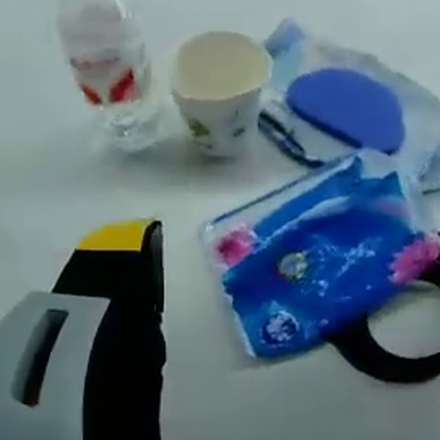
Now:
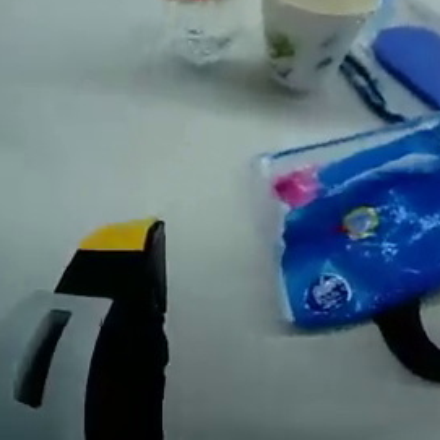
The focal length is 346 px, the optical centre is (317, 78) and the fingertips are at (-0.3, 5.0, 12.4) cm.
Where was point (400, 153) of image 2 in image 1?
[316, 200]
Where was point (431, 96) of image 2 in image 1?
[346, 134]
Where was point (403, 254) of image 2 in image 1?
[333, 286]
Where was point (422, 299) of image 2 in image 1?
[368, 317]
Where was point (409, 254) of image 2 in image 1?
[339, 285]
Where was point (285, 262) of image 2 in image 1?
[238, 309]
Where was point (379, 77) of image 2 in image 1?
[295, 127]
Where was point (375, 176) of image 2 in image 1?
[296, 226]
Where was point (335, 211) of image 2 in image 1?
[267, 262]
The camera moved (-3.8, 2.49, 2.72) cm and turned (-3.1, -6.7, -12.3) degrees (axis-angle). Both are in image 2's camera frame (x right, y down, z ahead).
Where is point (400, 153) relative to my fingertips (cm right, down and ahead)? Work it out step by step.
Match in image 1: (316, 200)
Lens distortion: small
Corrected for the turn = (316, 200) rotated by (3.1, 6.7, 12.3) degrees = (332, 181)
Parallax in x = 332 − 400 = -68 px
Pixels from centre = 332 − 317 = 15 px
Depth = (focal length × move right − pixels from centre × move ahead) / parallax = (346 × (-3.8) − 15 × 2.72) / (-68) = (-1314.8 − 40.8) / (-68) = -1355.6 / (-68) = 19.9 cm
Right of the camera ≈ 4.9 cm
Down from the camera ≈ 4.5 cm
From the fingertips = (right, down, depth) − fingertips = (4.9, 4.5, 19.9) − (-0.3, 5.0, 12.4) = (5.2, -0.5, 7.5) cm
Between the fingers? no
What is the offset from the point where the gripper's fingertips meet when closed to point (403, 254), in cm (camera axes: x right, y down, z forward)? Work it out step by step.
Match in image 1: (333, 286)
Lens distortion: too large to triangulate
Depth by eye ≈ 15.7 cm
Right of the camera ≈ 4.4 cm
Down from the camera ≈ 9.0 cm
From the fingertips = (right, down, depth) − fingertips = (4.4, 9.0, 15.7) − (-0.3, 5.0, 12.4) = (4.7, 4.0, 3.3) cm
Between the fingers? no
